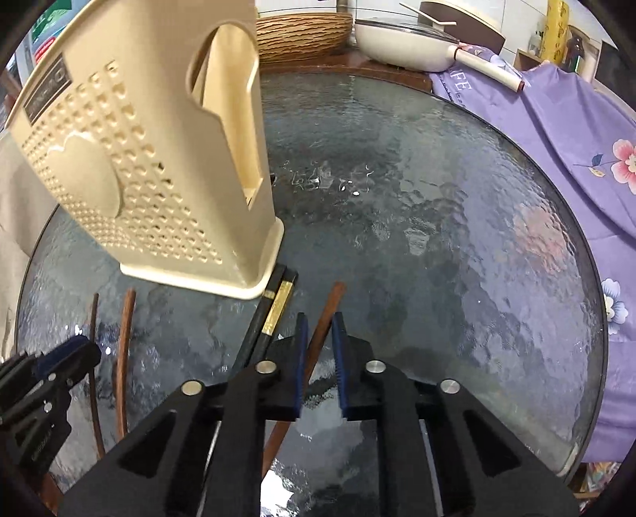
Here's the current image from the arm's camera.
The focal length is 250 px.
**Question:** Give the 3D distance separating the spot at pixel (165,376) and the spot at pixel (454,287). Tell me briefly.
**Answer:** About 19.2cm, straight-line.

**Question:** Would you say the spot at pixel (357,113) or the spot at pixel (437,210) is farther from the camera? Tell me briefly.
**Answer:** Farther: the spot at pixel (357,113)

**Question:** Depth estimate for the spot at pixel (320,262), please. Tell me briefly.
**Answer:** 15.6cm from the camera.

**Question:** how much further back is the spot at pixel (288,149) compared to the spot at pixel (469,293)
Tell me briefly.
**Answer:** 9.0cm farther.

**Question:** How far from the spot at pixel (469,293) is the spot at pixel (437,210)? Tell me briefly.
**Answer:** It comes to 7.5cm.

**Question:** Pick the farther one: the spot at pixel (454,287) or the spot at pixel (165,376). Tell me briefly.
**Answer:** The more distant is the spot at pixel (454,287).

